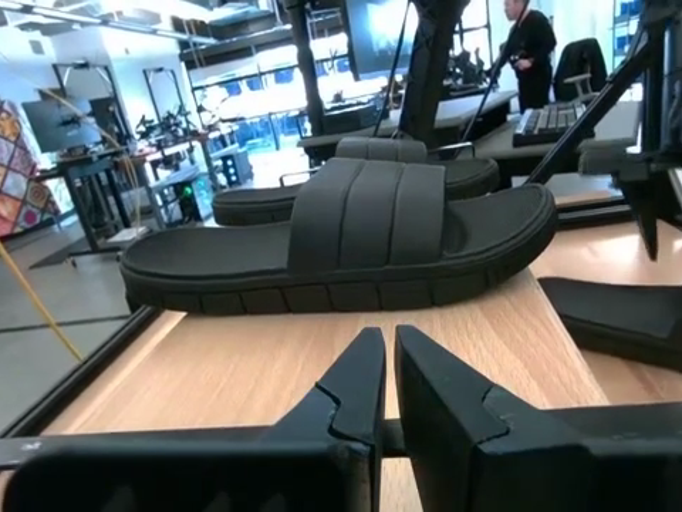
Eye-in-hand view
If you measured from the camera, would the point at <498, 307> or the point at <232, 86> be closer? Reply in plain English.
Closer: the point at <498, 307>
Given 20 in, is the point at <267, 310> nearer the camera than that? Return a boolean.
true
What's the camera depth reading for the point at <415, 90>? Reply in plain English.
About 23 in.
Given the point at <263, 283> and the point at <361, 374>, return the one farther from the camera. Reply in plain English.
I'd go with the point at <263, 283>.
Distance from camera to the point at <282, 255>: does it exceed 20 in? Return a boolean.
false
